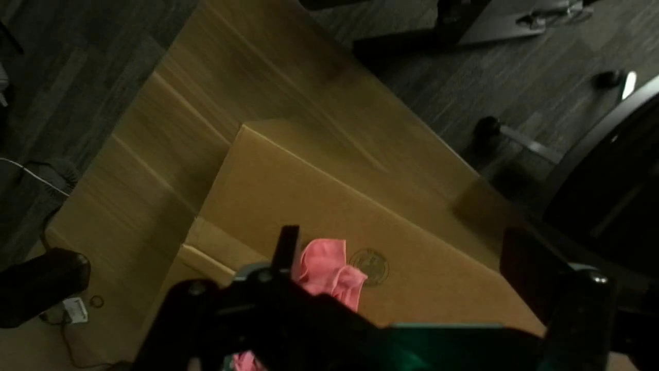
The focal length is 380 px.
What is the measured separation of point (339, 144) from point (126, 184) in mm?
474

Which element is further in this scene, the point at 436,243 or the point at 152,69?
the point at 152,69

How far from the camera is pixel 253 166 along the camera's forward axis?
0.474 meters

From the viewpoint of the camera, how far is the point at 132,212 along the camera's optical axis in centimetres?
82.8

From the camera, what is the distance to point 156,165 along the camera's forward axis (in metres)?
0.796

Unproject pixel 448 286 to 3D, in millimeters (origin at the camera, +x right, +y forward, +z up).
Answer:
(145, 463, -121)

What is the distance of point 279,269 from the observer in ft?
0.403

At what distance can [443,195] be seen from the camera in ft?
2.332

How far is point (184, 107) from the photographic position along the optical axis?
0.759m

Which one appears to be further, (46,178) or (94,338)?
(46,178)

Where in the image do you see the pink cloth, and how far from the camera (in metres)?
(324, 265), 0.452 metres

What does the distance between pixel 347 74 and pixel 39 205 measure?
1863 mm

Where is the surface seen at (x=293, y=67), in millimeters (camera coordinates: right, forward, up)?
(-70, 708, 224)

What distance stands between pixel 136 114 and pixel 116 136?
70 millimetres

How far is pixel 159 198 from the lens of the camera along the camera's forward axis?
810 millimetres

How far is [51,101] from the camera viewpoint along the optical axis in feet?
5.610

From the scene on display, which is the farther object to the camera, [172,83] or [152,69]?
[152,69]

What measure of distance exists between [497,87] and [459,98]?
0.136 metres
